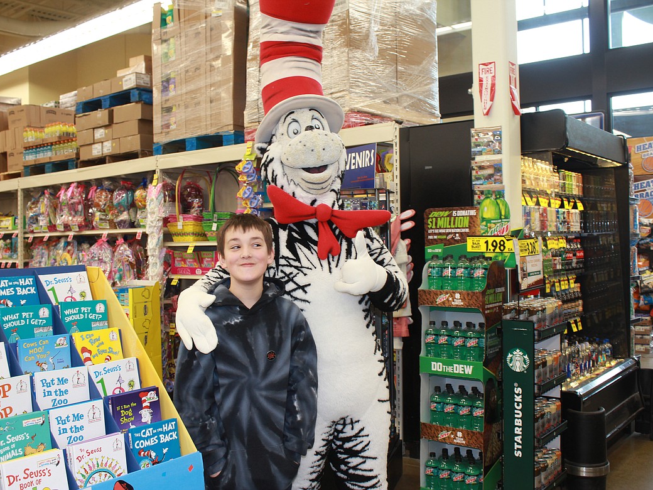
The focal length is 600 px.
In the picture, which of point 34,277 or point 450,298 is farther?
point 450,298

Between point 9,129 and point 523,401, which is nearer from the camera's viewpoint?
point 523,401

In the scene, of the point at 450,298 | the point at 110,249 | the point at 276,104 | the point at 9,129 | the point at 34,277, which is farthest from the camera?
the point at 9,129

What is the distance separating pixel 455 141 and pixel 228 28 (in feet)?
6.44

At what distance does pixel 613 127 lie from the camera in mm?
10873

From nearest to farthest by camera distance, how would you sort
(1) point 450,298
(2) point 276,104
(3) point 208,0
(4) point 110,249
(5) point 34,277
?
(5) point 34,277, (2) point 276,104, (1) point 450,298, (3) point 208,0, (4) point 110,249

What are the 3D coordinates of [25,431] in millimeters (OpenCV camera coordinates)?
(-779, 482, 1554)

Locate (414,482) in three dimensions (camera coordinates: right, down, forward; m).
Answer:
(0.54, 1.45, 3.70)

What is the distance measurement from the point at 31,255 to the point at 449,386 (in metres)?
5.03

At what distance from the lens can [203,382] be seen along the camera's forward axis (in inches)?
78.4

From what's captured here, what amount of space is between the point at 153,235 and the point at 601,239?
3.69 metres

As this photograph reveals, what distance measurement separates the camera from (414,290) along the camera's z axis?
3.94m

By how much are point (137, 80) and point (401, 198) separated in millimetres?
2827

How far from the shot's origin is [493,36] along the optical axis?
3679mm

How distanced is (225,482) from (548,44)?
11.3 m

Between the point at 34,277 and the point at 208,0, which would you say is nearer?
the point at 34,277

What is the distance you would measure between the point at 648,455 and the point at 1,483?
424 cm

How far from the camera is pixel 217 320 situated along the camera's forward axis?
2.06 metres

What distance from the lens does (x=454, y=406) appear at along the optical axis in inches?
124

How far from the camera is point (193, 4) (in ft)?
15.4

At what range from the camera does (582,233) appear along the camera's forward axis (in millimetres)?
4890

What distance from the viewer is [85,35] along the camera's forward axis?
6.86 meters

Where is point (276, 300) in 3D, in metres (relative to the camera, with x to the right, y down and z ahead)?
(-0.18, 0.20, 2.14)
